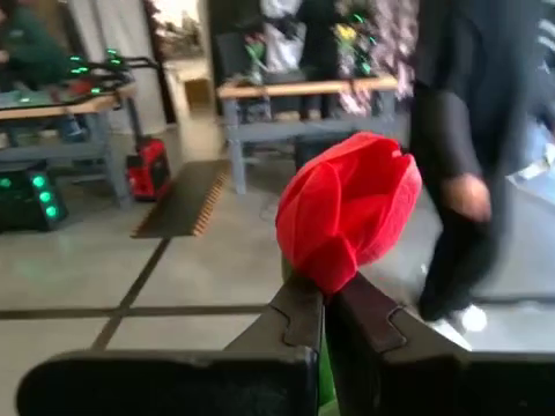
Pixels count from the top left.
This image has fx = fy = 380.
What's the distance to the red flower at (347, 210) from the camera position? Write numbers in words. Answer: Nine centimetres.
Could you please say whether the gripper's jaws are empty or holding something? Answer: The gripper's jaws are holding a flower.
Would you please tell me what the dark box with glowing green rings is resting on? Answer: The floor
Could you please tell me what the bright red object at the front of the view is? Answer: It appears to be an artificial red flower, shaped like a rosebud.
